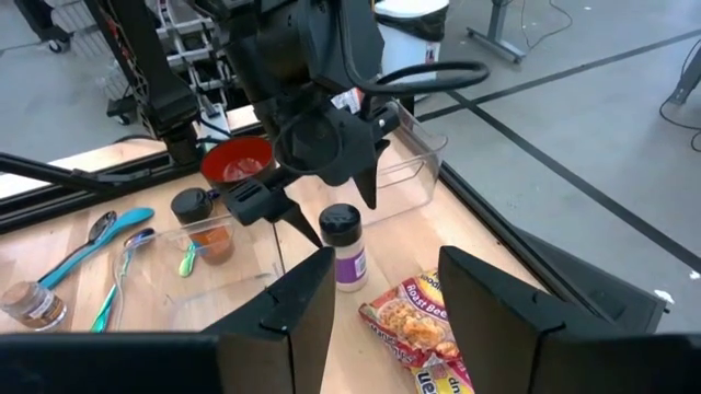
Looking through the camera, pixel (642, 200) is about 1574 millimetres away.
Of the white-and-purple label located at (351, 266) and pixel (187, 132), the one in front from the camera's view is the white-and-purple label located at (351, 266).
The camera is separated from pixel (301, 147) by 283 millimetres.
The straight-line distance between the white-and-purple label located at (351, 266) and pixel (642, 200) is 1762 millimetres.
